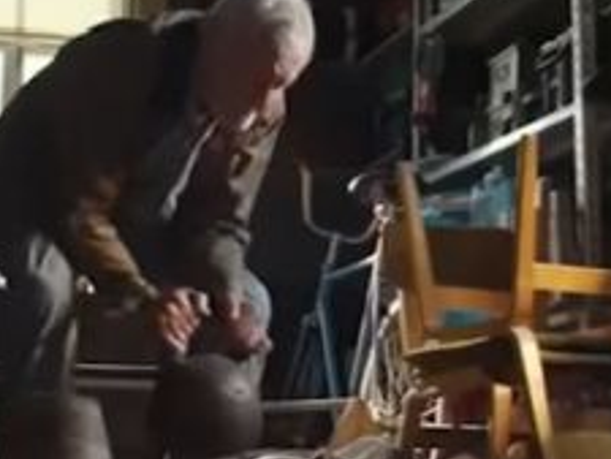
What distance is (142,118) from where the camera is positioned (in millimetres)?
3121

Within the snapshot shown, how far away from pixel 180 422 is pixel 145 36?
69cm

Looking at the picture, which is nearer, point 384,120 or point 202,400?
point 202,400

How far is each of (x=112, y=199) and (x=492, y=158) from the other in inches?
90.8

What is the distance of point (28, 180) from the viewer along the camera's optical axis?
3.15 meters

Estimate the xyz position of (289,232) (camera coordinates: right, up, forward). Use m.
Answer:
(-0.06, -0.01, 6.26)

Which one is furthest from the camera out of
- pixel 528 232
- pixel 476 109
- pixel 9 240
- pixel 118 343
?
pixel 476 109

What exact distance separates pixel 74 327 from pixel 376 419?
1.84 meters

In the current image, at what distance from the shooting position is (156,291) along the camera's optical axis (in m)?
3.02

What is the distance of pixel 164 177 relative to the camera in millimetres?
3254

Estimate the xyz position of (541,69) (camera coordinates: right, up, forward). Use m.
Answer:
(0.64, 0.44, 4.94)

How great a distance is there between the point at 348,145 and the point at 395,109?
20 cm

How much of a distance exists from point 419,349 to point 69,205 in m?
1.25

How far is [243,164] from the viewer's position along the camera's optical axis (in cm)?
340

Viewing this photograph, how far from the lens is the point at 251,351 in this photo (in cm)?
329

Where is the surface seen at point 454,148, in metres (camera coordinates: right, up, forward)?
(0.47, 0.26, 5.71)

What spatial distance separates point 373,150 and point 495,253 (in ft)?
6.88

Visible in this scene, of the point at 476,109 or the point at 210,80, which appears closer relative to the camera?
the point at 210,80

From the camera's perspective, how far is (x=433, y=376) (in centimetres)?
409

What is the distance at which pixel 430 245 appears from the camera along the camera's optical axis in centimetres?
419

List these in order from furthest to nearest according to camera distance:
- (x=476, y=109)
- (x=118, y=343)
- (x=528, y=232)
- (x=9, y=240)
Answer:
(x=476, y=109) > (x=118, y=343) > (x=528, y=232) > (x=9, y=240)

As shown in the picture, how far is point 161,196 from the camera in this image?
10.9 feet

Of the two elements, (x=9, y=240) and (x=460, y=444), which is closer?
(x=9, y=240)
